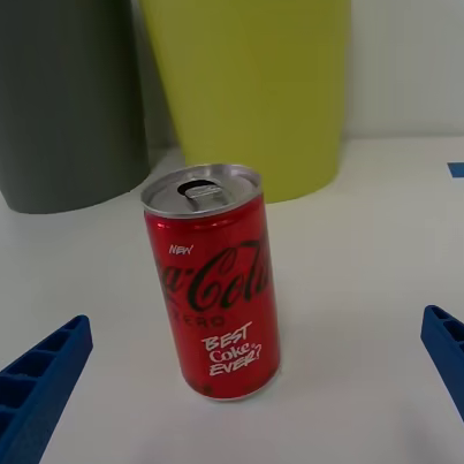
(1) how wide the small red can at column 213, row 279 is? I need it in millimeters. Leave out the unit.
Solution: 48
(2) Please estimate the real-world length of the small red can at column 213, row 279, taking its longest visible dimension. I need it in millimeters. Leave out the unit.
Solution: 111
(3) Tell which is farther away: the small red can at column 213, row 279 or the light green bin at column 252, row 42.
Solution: light green bin
